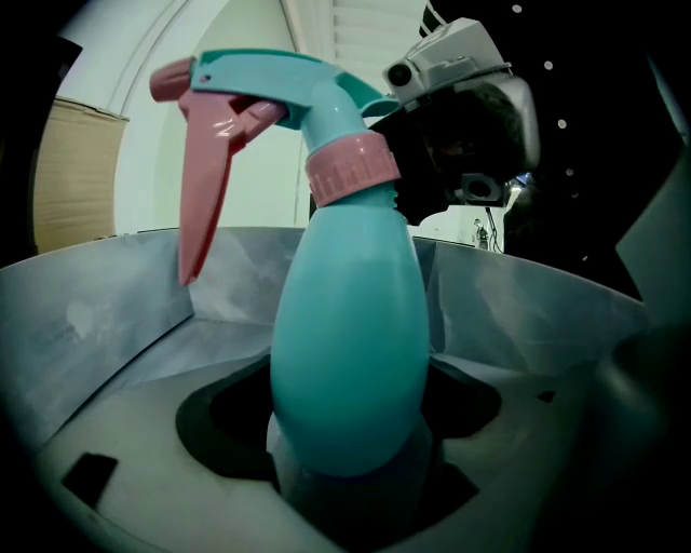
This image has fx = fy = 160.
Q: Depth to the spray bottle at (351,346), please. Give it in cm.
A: 5.3 centimetres.
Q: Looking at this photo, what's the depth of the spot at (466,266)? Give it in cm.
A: The depth is 13.5 centimetres.
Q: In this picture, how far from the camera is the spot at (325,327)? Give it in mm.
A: It's about 55 millimetres away.
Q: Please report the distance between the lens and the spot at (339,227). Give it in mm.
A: Roughly 61 millimetres from the viewpoint.
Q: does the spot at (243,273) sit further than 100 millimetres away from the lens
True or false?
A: true
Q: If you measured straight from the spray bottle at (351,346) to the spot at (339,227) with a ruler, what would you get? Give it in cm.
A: The distance is about 4.4 centimetres.
